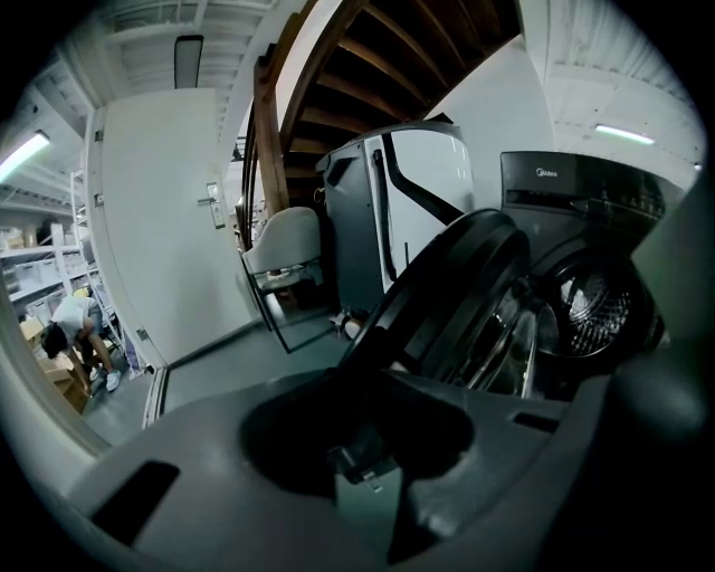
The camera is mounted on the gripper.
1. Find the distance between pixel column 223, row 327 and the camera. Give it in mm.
1115mm
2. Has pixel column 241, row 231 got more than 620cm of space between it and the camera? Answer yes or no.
no
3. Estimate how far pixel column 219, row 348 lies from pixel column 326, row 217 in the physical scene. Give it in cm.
125.0cm
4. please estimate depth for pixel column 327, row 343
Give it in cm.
101.4cm
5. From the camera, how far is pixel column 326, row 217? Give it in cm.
81.2cm
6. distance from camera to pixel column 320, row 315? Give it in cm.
133.7cm
